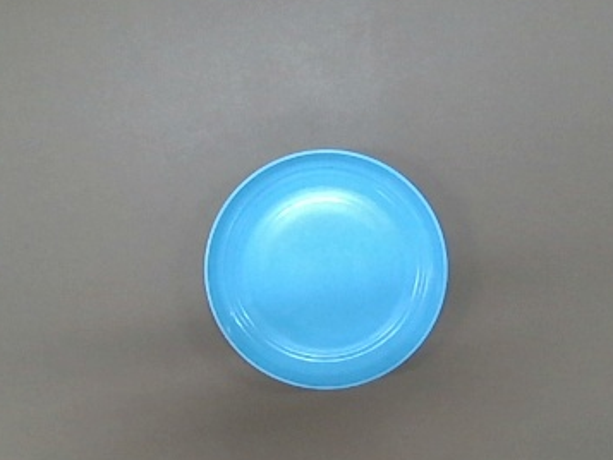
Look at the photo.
Q1. Looking at the picture, what's the actual width of the blue plate seen at (325, 253)? I need it in cm.
A1. About 19.7 cm

Q2. Compute the depth of the blue plate seen at (325, 253) in camera coordinates. I need it in cm.
A2. About 56.0 cm

